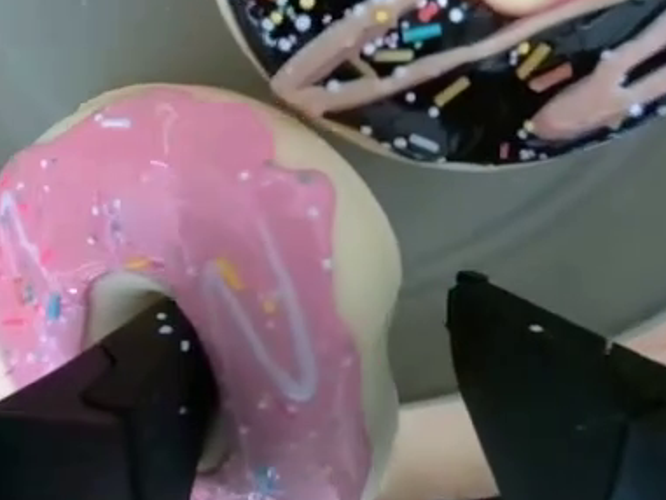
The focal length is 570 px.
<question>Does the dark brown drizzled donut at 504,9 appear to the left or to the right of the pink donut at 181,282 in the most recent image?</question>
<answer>Right.</answer>
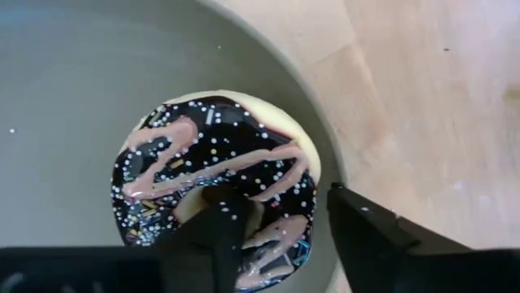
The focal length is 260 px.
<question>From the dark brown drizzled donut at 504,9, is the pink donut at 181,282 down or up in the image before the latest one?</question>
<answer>Down.</answer>
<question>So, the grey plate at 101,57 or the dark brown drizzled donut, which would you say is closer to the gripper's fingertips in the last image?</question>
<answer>The dark brown drizzled donut.</answer>
